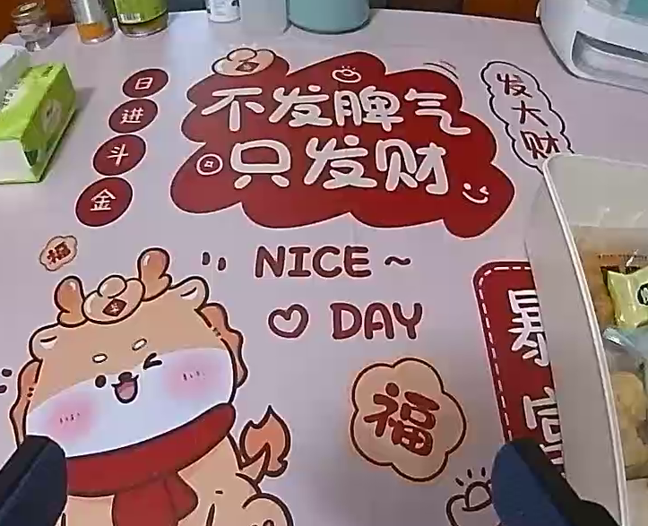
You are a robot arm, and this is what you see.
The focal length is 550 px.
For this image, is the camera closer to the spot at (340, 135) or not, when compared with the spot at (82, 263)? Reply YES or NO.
NO

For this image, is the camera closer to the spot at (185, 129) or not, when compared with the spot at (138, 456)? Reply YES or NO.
NO

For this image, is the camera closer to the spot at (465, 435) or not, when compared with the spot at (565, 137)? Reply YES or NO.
YES

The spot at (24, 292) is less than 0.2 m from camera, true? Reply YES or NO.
NO

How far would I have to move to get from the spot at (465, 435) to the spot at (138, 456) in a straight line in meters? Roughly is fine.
roughly 0.22 m

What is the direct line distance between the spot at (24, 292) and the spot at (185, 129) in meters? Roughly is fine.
roughly 0.24 m

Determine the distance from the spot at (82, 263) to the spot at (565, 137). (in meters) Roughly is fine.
roughly 0.51 m

